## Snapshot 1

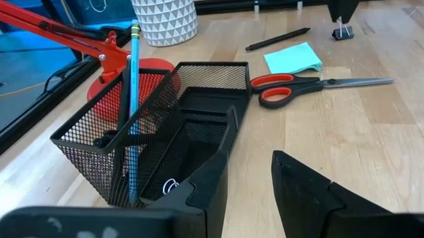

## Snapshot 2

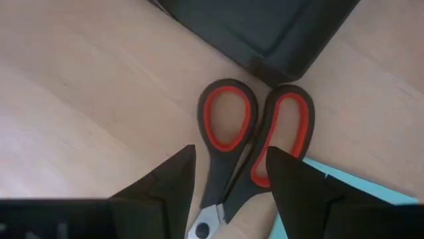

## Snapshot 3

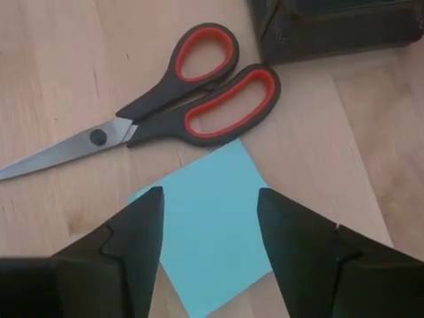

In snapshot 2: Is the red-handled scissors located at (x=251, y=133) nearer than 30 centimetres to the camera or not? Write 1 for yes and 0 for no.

1

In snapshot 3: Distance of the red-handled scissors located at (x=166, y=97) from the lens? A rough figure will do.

18 centimetres.

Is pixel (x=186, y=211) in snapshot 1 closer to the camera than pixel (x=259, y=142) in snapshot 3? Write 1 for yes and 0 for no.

1

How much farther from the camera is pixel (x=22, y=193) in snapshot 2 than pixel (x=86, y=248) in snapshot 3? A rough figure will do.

12 centimetres.

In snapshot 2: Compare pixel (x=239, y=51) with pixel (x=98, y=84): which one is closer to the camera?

Pixel (x=239, y=51).

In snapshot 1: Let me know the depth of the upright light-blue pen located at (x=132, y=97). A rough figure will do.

23 centimetres.

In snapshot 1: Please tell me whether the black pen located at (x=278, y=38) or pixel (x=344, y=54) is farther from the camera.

The black pen located at (x=278, y=38).

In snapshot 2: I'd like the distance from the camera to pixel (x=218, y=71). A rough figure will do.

14 centimetres.

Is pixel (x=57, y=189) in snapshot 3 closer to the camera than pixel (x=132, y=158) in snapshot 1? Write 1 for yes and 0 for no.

1

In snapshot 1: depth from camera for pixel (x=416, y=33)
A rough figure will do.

40 centimetres.

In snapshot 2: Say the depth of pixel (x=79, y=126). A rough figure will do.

16 centimetres.

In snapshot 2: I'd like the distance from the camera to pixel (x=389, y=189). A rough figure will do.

13 centimetres.

